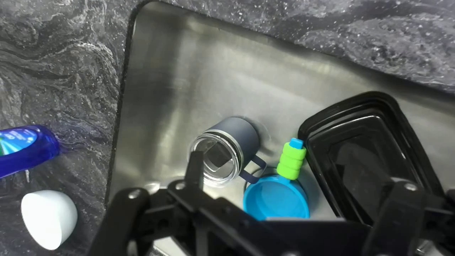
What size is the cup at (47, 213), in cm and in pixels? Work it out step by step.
Physical size ≈ 11.5 cm
Edges: (28, 193), (68, 236)
Size in the image = √((68 − 28)² + (236 − 193)²) = 59 px
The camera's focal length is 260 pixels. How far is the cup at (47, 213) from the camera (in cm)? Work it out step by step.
Distance from the camera = focal length × physical size ÷ size in the image = 260 × 11.5 ÷ 59 = 50.7 cm
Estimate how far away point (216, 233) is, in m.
0.089
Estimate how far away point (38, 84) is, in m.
0.503
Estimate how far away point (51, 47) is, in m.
0.462
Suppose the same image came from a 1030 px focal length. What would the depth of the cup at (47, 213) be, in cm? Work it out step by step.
Distance from the camera = focal length × physical size ÷ size in the image = 1030 × 11.5 ÷ 59 = 200.8 cm
